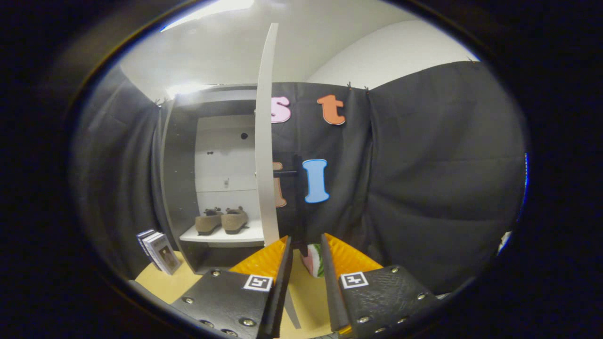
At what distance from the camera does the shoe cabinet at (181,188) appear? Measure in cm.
Roughly 47.0 cm.

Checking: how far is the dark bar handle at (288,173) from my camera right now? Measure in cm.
About 94.9 cm.

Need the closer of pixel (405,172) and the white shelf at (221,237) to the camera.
The white shelf at (221,237) is in front.

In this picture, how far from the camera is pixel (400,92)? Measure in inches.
That's 27.4 in.

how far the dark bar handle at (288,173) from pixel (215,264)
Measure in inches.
28.2 in or so.

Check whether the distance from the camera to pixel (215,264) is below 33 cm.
nope

